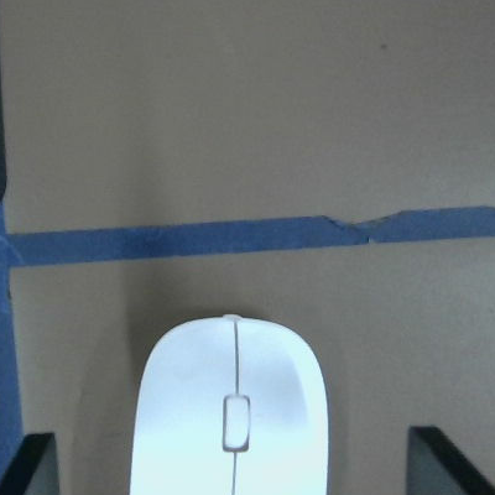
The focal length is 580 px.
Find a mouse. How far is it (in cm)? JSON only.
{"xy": [230, 452], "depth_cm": 16.4}
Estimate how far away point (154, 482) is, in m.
0.16
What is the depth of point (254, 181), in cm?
17.4
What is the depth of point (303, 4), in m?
0.17
